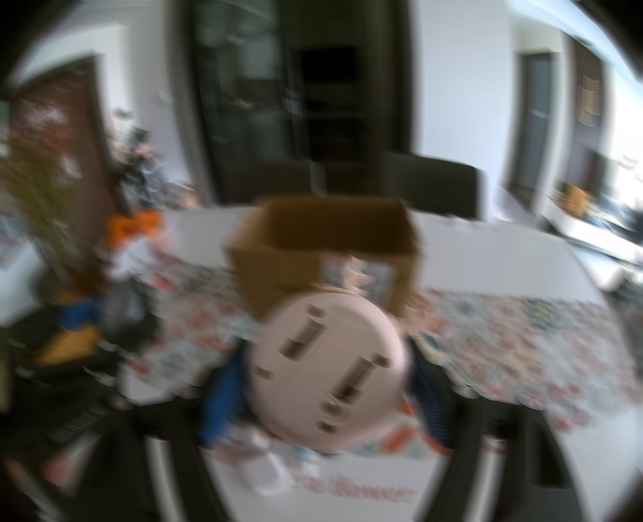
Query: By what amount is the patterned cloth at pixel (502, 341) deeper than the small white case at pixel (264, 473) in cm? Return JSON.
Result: {"value_cm": 12.5}
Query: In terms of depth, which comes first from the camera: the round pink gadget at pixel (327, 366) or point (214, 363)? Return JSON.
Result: {"value": "round pink gadget at pixel (327, 366)"}
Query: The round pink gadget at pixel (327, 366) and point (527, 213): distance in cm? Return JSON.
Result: {"value_cm": 339.9}
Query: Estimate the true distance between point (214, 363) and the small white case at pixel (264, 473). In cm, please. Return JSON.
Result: {"value_cm": 19.3}
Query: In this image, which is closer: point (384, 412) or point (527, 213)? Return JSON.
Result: {"value": "point (384, 412)"}
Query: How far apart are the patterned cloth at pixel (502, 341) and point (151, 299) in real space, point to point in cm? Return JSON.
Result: {"value_cm": 46.0}
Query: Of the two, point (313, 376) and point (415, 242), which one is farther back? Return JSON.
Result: {"value": "point (415, 242)"}
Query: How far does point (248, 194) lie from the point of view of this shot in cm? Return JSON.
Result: {"value_cm": 78.2}
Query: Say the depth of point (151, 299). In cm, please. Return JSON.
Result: {"value_cm": 14.1}
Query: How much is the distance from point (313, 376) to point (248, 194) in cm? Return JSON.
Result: {"value_cm": 80.4}
